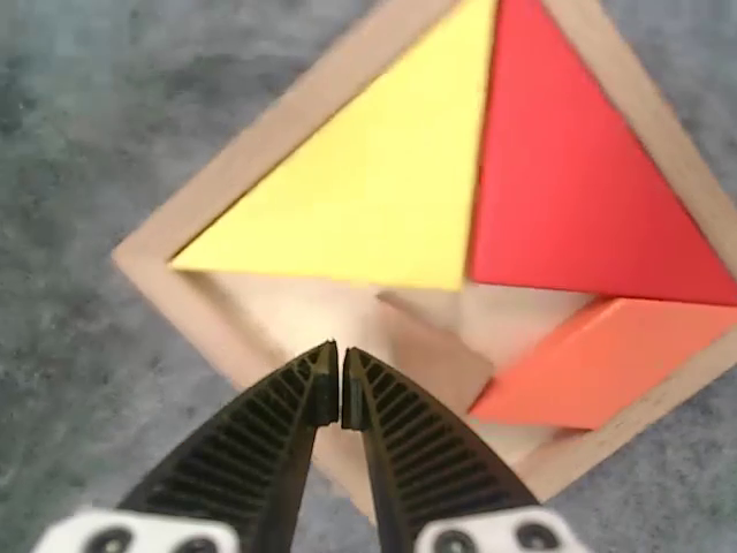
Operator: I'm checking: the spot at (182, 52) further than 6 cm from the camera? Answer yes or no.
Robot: Yes.
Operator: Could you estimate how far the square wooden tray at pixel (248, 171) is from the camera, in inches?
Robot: The z-distance from the camera to the square wooden tray at pixel (248, 171) is 4.8 in.
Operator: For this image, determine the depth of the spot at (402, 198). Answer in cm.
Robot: Relative to the camera, the spot at (402, 198) sits at a depth of 12.1 cm.
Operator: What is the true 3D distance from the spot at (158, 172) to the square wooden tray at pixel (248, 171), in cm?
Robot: The square wooden tray at pixel (248, 171) lies at a distance from the spot at (158, 172) of about 2.5 cm.
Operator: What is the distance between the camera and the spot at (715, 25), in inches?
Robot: In this image, the depth of the spot at (715, 25) is roughly 4.8 in.
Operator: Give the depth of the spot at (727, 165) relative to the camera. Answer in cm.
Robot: The spot at (727, 165) sits 13.0 cm from the camera.
